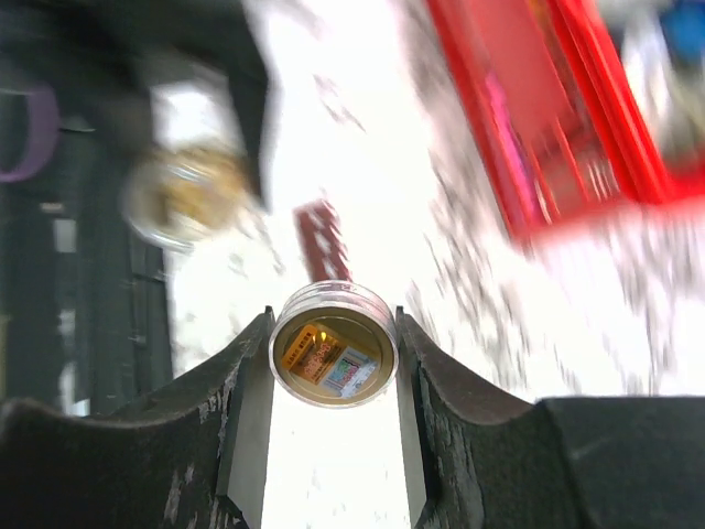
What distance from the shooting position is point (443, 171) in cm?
47.9

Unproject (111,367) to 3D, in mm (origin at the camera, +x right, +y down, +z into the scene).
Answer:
(-238, 98, 419)

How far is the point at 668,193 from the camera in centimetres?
22.4

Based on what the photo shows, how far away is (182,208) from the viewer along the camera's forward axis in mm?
188

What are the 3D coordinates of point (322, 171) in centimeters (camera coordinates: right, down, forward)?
(-3.6, -10.4, 47.0)

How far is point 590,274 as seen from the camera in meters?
0.467

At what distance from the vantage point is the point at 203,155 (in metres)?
0.209

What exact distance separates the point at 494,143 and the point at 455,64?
4.24 inches

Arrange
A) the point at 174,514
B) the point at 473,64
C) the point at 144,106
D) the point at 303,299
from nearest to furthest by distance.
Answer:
the point at 174,514 → the point at 303,299 → the point at 144,106 → the point at 473,64

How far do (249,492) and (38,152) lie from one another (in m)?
0.497

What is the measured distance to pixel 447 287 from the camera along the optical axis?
454 millimetres

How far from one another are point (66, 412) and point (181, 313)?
13.8 cm

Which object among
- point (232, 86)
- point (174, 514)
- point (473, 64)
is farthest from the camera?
point (473, 64)

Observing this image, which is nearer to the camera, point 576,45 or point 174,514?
point 174,514

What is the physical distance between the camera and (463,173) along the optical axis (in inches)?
18.90

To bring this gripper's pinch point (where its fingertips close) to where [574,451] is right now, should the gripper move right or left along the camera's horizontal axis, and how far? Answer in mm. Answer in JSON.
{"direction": "right", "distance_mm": 25}

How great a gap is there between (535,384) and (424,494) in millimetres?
394

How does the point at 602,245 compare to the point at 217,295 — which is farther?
the point at 602,245

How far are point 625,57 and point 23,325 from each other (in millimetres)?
577

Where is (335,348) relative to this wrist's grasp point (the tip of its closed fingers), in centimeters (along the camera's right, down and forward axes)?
(0.0, 0.5, -2.0)

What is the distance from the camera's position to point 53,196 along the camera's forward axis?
0.443 meters

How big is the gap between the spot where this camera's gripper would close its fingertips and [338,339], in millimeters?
21

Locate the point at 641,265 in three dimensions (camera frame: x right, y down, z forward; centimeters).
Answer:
(31.6, -0.2, 47.3)

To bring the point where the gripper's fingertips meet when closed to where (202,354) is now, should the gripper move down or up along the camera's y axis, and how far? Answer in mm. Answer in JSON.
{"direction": "down", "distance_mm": 67}

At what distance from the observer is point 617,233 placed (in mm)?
478

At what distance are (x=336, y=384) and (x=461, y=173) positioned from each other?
0.393m

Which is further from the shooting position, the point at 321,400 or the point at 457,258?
the point at 457,258
